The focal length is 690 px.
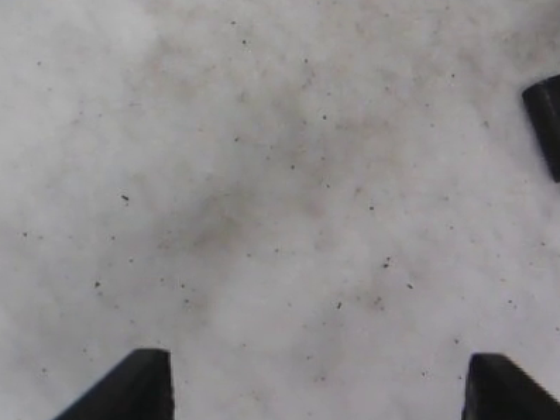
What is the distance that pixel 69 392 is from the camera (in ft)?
0.67

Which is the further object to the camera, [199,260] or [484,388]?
[199,260]

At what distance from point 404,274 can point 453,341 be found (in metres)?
0.03

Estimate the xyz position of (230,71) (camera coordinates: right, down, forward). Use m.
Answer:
(-0.016, -0.045, 0.227)

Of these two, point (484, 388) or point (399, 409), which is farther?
point (399, 409)

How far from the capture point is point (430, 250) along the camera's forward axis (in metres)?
0.23

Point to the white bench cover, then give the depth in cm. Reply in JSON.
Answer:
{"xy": [212, 107], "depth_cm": 22.4}

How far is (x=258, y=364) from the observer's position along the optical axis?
212 millimetres

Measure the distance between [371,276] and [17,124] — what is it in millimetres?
118

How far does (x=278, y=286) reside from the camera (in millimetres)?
217

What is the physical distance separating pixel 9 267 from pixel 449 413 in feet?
0.46

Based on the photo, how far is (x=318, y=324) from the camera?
0.22m

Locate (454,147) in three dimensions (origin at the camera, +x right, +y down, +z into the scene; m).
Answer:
(0.059, -0.021, 0.234)

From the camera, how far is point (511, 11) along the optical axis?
0.25 metres

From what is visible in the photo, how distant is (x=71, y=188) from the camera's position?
0.21 m

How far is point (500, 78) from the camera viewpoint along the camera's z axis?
24.1 centimetres

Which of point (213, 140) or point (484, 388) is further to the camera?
point (213, 140)

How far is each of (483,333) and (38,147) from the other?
0.494ft
